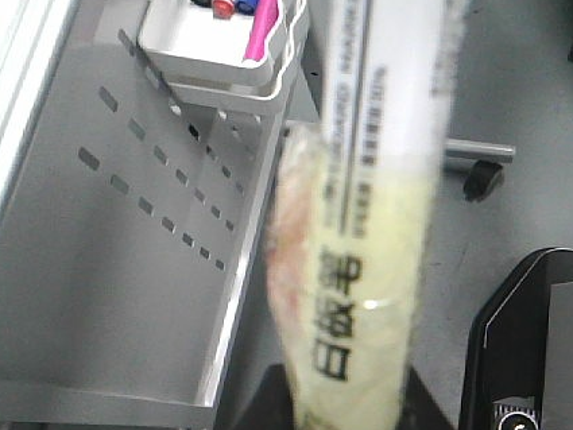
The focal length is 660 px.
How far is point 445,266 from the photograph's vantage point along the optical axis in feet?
3.49

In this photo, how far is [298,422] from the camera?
0.09 m

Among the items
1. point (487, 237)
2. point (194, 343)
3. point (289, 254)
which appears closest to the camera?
point (289, 254)

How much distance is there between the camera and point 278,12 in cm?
44.2

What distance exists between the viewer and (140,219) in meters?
0.47

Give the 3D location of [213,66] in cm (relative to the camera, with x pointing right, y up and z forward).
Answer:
(-4.6, 9.4, 43.1)

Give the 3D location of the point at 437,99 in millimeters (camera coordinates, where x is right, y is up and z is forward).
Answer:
(19, 15, 83)

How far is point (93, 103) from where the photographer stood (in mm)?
397

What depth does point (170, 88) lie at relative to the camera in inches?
18.69

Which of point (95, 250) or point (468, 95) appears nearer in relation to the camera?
point (95, 250)

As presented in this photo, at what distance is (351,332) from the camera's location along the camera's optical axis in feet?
0.30

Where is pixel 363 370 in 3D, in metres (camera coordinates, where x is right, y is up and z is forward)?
(0.011, -0.022, 0.094)

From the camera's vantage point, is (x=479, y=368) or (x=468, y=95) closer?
(x=479, y=368)

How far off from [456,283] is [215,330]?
0.53 m

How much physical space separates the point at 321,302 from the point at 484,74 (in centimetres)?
114.9

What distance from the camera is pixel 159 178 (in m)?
0.49

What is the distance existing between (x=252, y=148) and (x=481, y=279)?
53.5cm

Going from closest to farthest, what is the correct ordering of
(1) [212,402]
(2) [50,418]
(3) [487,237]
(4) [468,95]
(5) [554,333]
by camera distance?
(2) [50,418] → (1) [212,402] → (5) [554,333] → (3) [487,237] → (4) [468,95]

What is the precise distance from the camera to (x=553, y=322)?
2.818ft

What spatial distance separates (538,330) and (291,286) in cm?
89.2

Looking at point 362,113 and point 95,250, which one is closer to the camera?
point 362,113

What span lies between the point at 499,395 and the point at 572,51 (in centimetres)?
61.6

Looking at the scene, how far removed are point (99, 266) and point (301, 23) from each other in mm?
216
